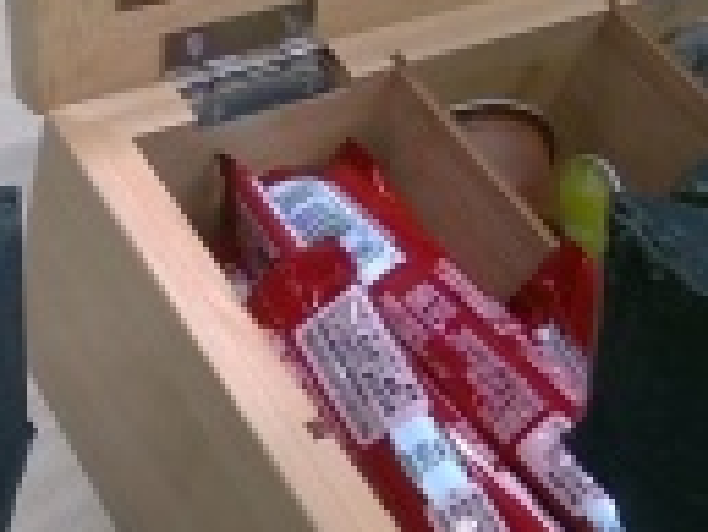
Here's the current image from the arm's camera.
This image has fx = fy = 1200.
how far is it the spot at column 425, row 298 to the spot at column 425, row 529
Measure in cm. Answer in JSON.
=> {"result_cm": 5.0}
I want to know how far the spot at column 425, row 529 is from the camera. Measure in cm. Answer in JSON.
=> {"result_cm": 19.4}
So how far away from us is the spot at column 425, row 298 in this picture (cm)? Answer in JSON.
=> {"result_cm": 22.9}
